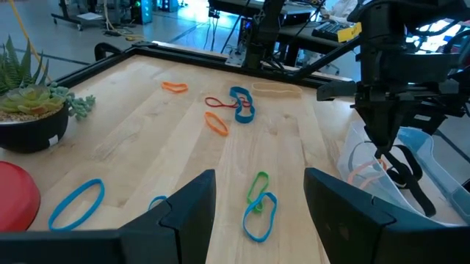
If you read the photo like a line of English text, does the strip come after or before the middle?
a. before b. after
a
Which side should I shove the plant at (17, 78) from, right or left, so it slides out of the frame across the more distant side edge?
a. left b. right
a
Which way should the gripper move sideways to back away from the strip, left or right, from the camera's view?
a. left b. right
b
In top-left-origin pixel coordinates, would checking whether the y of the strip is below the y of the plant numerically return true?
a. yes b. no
b
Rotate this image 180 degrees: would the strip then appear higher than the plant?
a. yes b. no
a
